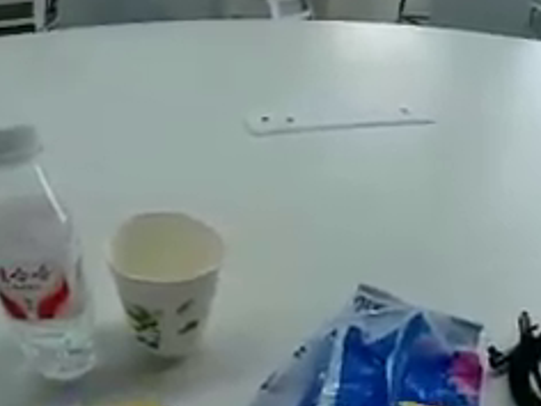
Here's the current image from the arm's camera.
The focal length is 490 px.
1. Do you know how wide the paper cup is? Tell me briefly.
Around 6.4 centimeters across.
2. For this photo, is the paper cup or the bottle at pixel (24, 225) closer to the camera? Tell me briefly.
The bottle.
